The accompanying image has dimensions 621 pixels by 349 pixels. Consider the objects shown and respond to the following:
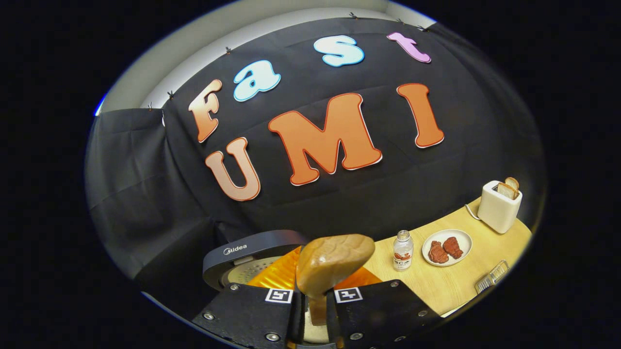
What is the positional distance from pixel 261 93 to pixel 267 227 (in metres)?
0.711

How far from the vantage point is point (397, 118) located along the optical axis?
0.468 m

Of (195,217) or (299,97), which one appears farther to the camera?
(195,217)

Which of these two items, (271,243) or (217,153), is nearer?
(271,243)

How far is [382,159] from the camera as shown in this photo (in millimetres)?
522

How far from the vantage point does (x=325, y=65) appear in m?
0.446

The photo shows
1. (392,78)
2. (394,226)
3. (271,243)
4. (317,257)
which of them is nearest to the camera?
(317,257)

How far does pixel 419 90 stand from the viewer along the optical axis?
409 mm

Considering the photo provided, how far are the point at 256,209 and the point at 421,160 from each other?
76.9cm

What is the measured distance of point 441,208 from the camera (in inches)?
20.55

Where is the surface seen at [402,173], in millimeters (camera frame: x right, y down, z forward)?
(356, -20, 524)

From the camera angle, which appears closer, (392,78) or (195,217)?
(392,78)

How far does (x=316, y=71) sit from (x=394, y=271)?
878 mm

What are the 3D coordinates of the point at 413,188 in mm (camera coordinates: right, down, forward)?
(416, 47, 530)

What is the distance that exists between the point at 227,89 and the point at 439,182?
1.071 m

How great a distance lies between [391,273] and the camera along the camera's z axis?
0.375 m

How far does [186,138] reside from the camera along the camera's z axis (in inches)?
25.21

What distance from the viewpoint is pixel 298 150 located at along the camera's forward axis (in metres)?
0.551

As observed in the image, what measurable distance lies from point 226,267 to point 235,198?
621mm

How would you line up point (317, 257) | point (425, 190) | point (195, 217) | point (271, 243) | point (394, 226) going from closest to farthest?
point (317, 257) → point (271, 243) → point (425, 190) → point (394, 226) → point (195, 217)

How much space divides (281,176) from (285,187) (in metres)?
0.055

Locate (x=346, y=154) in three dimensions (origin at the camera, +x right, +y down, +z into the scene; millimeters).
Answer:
(126, -96, 530)

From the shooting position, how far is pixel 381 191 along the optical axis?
0.556 metres
